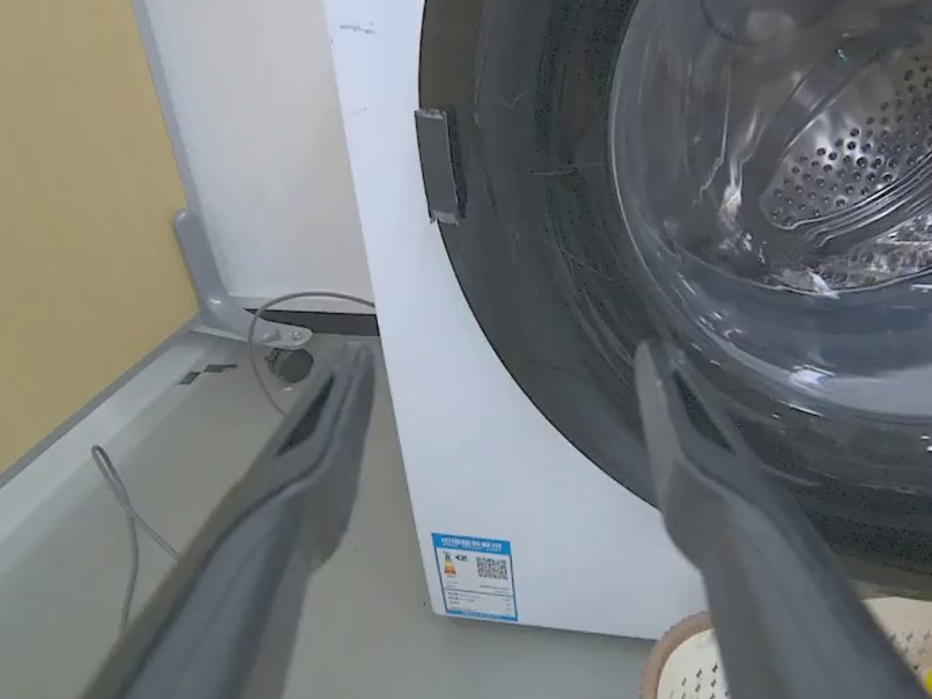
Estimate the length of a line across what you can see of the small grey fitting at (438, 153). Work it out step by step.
Real size: about 6.1 cm
Opposite edges: (433, 109), (448, 224)
Size in pixels = sqrt((448 - 433)^2 + (224 - 109)^2) = 116 px
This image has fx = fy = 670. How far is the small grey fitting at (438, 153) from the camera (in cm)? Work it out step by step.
Depth = focal length * real size / size in pixels = 670 * 6.1 / 116 = 35.2 cm
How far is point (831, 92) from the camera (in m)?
0.381
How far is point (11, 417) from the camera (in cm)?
78.7
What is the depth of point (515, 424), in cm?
48.5
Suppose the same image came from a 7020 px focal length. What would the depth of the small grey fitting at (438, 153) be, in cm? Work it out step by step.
Depth = focal length * real size / size in pixels = 7020 * 6.1 / 116 = 369.2 cm
